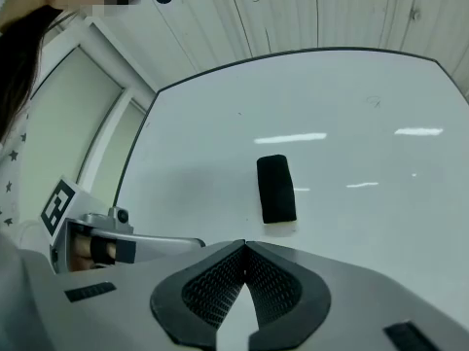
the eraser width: 5.9 cm
